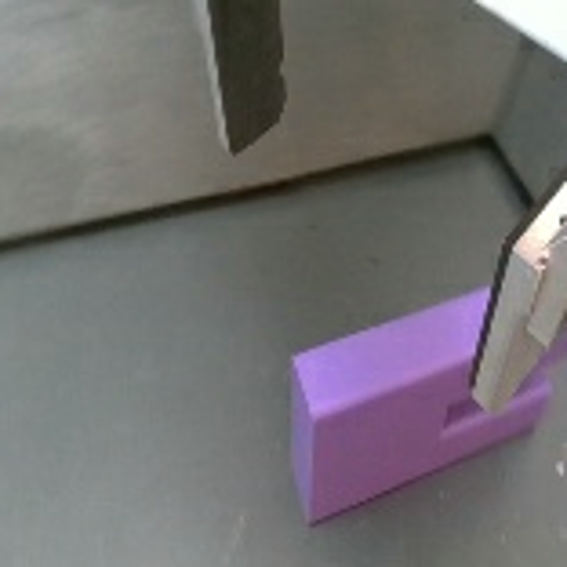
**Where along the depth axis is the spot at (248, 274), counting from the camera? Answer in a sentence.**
It's roughly 27.1 centimeters from the lens.

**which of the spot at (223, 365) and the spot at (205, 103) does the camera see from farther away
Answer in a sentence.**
That would be the spot at (205, 103).

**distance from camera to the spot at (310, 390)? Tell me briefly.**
Around 17.0 centimeters.

